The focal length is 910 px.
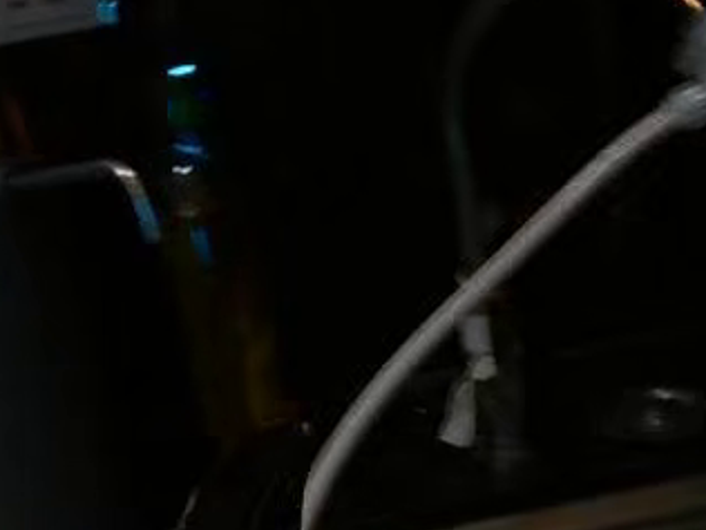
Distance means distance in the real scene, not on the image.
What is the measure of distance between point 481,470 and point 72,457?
9.24 inches

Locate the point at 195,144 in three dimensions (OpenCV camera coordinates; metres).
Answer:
(-0.086, -0.068, 0.528)

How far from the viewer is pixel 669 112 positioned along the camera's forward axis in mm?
429

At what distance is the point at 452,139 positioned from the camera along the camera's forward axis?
523 millimetres

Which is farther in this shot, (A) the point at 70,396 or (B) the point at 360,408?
(A) the point at 70,396

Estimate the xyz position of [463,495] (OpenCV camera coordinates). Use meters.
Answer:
(0.067, 0.137, 0.537)

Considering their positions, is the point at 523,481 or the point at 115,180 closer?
the point at 115,180

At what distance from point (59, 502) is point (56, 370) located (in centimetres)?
6.9

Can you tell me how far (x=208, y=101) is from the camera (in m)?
0.57

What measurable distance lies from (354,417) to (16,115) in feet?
0.99

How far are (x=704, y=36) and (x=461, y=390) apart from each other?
0.779ft

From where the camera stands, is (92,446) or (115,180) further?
(92,446)

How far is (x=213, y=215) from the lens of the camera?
0.52 metres

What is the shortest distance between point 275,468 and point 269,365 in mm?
452

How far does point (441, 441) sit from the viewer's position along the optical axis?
23.24 inches

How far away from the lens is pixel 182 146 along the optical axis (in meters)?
0.53

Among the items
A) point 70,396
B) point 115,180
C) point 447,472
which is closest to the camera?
point 115,180

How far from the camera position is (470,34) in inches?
19.71

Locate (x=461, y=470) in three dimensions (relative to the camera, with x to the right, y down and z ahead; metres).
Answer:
(0.068, 0.127, 0.558)

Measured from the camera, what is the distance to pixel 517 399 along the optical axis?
514 mm

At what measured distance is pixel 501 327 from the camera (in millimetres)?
519

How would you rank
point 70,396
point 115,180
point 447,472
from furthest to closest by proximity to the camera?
point 447,472, point 70,396, point 115,180

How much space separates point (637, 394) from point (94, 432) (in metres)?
0.33
